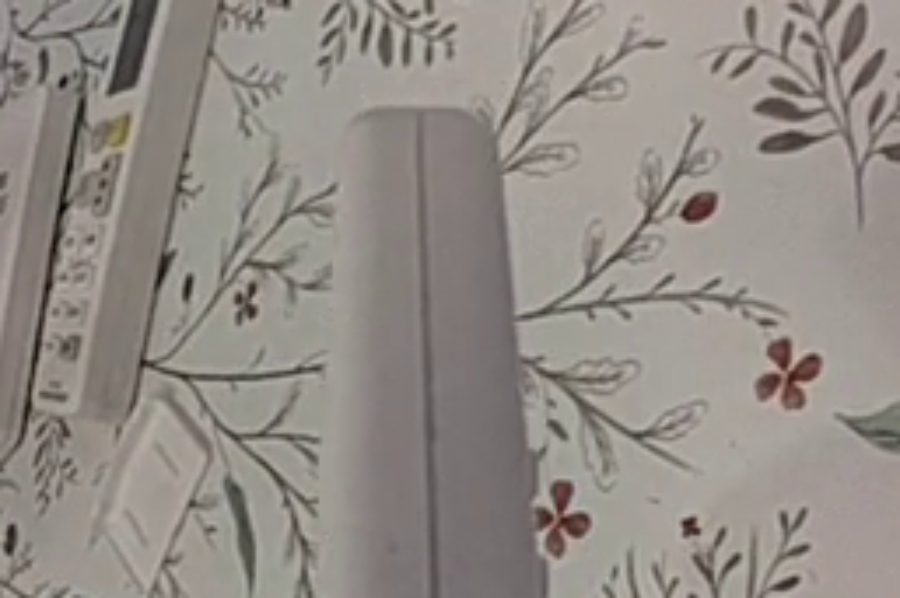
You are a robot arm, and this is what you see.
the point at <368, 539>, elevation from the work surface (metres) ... 0.120
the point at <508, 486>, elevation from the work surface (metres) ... 0.111
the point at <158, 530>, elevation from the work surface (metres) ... 0.000
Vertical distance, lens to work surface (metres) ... 0.175
